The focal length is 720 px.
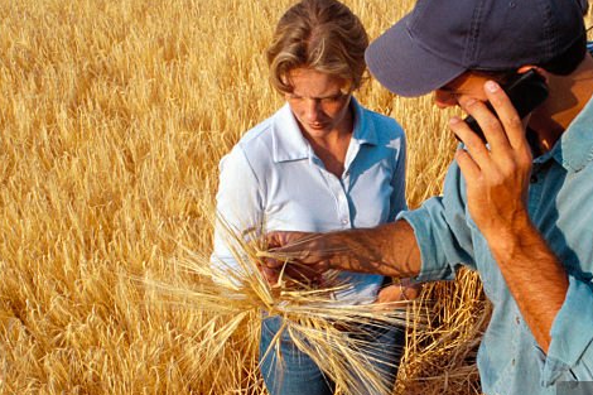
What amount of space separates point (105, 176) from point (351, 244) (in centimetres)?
244

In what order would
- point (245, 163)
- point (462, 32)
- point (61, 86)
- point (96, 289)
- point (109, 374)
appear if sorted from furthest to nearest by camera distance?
point (61, 86) > point (96, 289) > point (109, 374) > point (245, 163) > point (462, 32)

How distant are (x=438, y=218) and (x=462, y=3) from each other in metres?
0.65

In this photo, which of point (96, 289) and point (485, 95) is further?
point (96, 289)

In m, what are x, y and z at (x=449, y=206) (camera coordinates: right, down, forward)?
(0.36, 0.02, 1.67)

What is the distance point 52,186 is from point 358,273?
224 centimetres

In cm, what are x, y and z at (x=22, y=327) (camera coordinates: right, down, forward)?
(-97, 48, 280)

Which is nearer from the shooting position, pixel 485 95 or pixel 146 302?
pixel 485 95

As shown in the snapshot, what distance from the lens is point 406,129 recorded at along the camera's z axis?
377 centimetres

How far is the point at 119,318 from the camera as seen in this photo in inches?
114

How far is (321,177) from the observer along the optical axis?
2.05 meters

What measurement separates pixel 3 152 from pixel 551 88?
380 cm

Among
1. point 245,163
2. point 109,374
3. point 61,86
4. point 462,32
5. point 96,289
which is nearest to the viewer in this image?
point 462,32

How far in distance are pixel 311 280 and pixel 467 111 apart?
2.42 feet

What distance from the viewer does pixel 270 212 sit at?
6.57ft

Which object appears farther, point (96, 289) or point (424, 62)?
point (96, 289)

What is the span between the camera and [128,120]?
4.71m

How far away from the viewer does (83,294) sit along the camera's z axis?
2984mm

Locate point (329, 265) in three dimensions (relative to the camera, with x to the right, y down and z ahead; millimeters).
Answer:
(83, 164, 1756)

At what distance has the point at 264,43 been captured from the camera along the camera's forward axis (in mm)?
5474

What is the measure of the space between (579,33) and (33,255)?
106 inches

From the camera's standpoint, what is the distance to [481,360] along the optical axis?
1.68 metres

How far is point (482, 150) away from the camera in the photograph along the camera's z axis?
114 cm
